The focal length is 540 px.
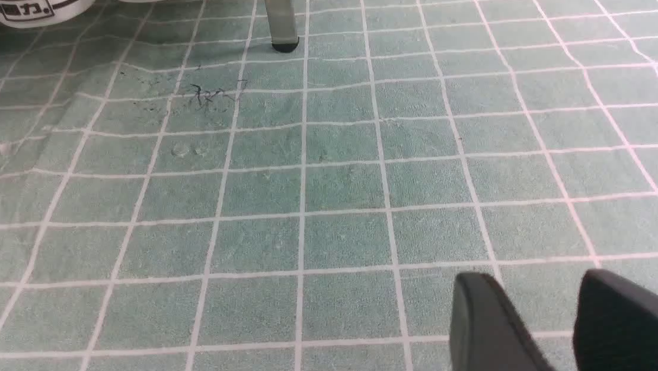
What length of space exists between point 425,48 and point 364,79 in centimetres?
5.9

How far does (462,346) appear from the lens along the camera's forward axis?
0.088 meters

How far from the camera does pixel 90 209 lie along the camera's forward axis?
0.310 metres

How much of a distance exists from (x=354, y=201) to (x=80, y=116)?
0.212 meters

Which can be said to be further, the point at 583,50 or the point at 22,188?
the point at 583,50

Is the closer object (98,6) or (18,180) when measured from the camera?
(18,180)

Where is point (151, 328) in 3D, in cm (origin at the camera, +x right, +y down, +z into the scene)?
(-8.4, 6.8, 25.2)

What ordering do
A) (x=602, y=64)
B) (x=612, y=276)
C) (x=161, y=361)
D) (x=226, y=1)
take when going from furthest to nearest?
1. (x=226, y=1)
2. (x=602, y=64)
3. (x=161, y=361)
4. (x=612, y=276)

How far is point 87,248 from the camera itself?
0.947ft

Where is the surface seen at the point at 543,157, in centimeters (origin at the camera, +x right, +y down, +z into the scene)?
(12.4, -1.7, 31.8)

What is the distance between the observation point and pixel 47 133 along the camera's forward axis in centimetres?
36.6

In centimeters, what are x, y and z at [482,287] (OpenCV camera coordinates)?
(3.1, 2.0, 10.9)

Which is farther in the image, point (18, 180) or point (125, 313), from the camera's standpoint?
point (18, 180)

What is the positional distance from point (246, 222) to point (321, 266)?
0.053 m

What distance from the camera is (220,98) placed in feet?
1.250

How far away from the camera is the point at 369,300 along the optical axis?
256mm

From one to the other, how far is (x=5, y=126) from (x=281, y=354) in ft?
0.911

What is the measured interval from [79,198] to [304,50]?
202 millimetres

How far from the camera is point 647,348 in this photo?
9.4 centimetres

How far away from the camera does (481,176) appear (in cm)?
31.0

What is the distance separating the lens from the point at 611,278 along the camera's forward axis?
0.374ft

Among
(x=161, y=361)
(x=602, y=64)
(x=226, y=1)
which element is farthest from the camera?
(x=226, y=1)

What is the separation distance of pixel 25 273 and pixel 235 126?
152mm
